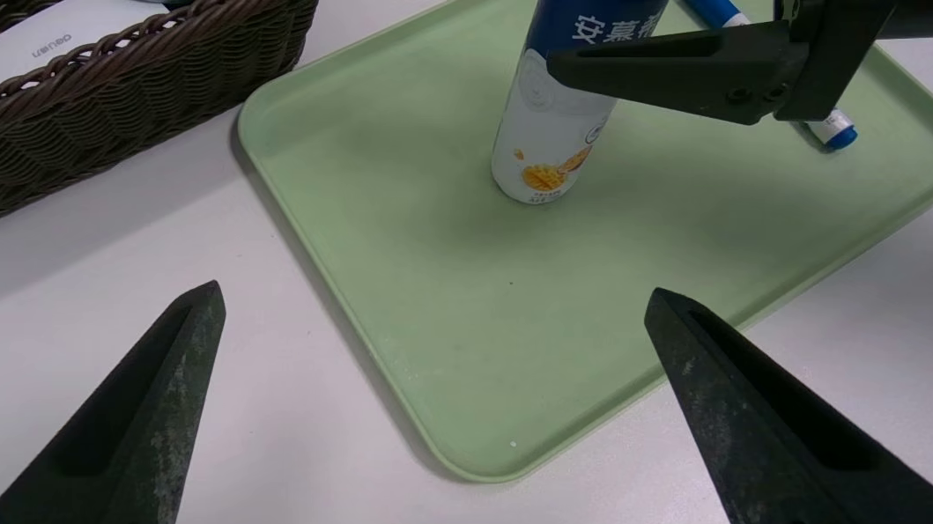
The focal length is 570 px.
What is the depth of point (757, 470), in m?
0.09
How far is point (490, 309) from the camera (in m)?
0.31
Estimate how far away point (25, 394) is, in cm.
29.5
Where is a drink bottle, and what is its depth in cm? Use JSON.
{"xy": [562, 107], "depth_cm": 24.7}
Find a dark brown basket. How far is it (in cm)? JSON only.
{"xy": [47, 115], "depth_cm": 25.8}
